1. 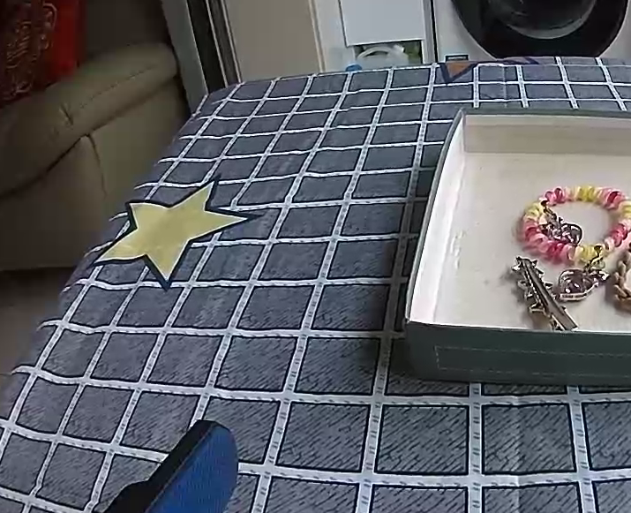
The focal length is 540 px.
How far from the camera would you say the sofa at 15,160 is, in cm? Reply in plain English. It's 106.3 centimetres away.
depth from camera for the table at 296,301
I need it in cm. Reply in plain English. About 29.5 centimetres.
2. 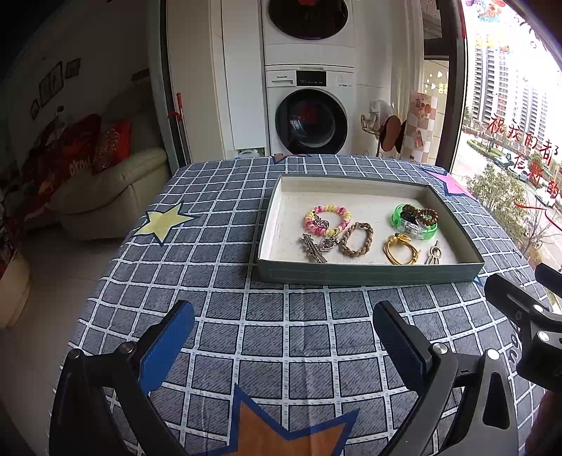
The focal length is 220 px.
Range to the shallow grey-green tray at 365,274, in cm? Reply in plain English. That's 21.0 centimetres.
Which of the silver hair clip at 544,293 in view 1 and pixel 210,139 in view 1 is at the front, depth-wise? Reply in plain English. The silver hair clip at 544,293 in view 1, by the look of it.
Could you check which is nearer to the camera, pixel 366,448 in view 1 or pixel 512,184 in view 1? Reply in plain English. It looks like pixel 366,448 in view 1 is nearer.
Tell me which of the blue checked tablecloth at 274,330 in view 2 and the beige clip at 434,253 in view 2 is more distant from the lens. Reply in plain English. It would be the beige clip.
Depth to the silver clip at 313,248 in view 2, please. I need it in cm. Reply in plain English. I'd say 26.0 centimetres.
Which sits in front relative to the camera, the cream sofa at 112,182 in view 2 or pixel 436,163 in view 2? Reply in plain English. Closer: the cream sofa at 112,182 in view 2
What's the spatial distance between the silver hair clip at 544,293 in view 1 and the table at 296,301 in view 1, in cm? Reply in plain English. About 13.0 centimetres apart.
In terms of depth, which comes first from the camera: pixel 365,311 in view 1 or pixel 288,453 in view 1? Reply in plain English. pixel 288,453 in view 1
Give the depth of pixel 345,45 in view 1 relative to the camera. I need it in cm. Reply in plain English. About 151.1 centimetres from the camera.
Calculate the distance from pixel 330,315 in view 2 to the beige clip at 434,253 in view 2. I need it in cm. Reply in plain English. It's about 17.3 centimetres.
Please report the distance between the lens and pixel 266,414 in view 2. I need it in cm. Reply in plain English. About 13.1 centimetres from the camera.
